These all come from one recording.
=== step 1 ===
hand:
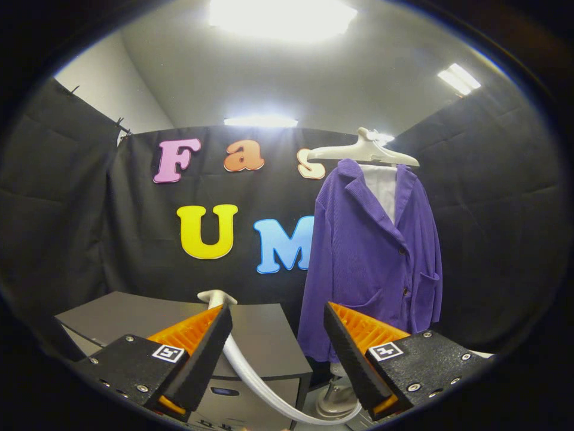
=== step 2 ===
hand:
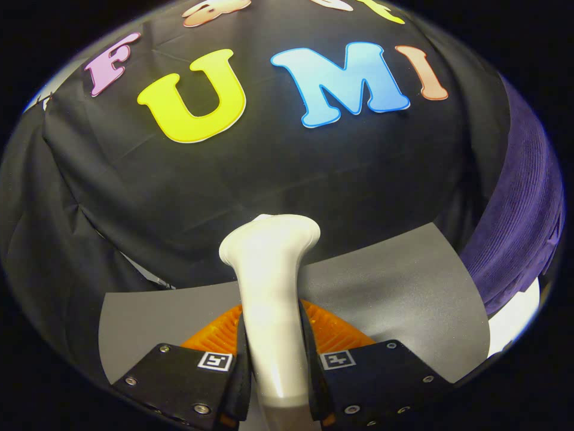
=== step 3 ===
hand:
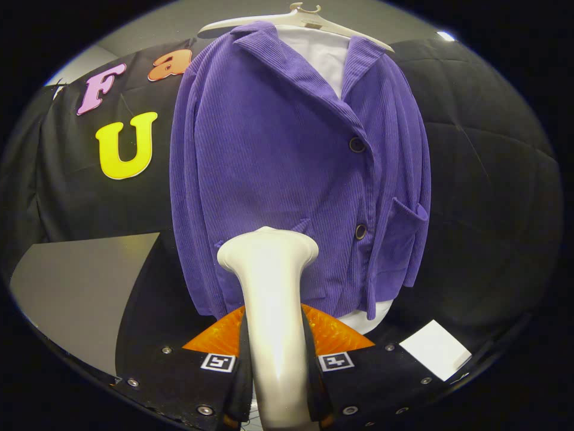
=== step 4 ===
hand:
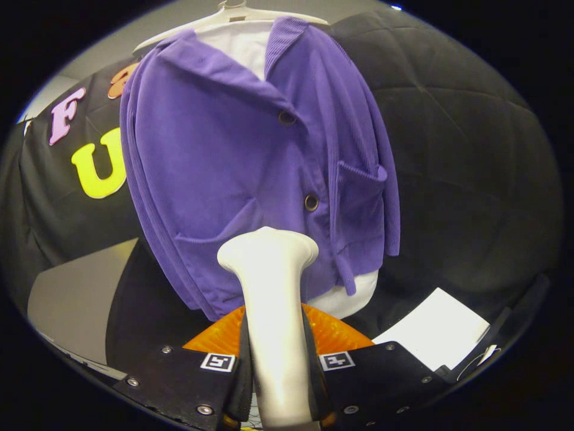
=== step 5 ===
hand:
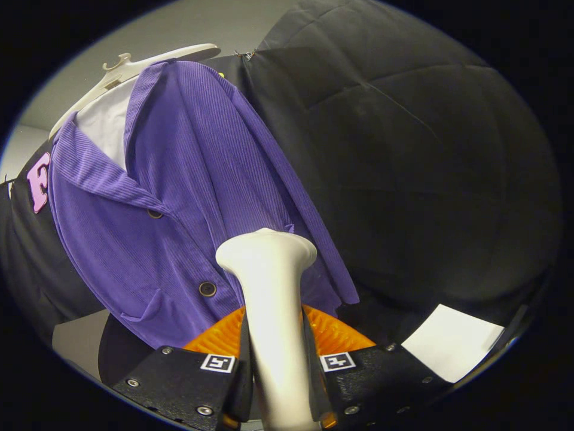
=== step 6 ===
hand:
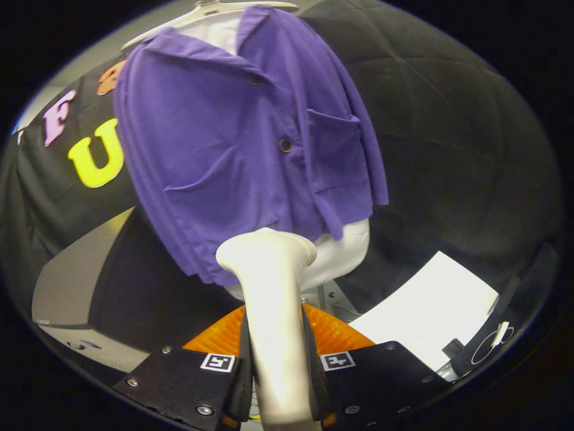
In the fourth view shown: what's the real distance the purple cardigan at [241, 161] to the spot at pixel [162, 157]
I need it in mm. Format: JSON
{"result_mm": 102}
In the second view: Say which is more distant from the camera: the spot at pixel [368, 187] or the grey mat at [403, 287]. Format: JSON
{"result": "spot at pixel [368, 187]"}
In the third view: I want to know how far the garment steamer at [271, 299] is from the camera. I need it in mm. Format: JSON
{"result_mm": 116}
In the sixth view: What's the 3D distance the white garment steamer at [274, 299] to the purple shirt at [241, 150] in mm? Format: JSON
{"result_mm": 229}
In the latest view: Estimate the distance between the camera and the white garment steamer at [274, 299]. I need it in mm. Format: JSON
{"result_mm": 115}
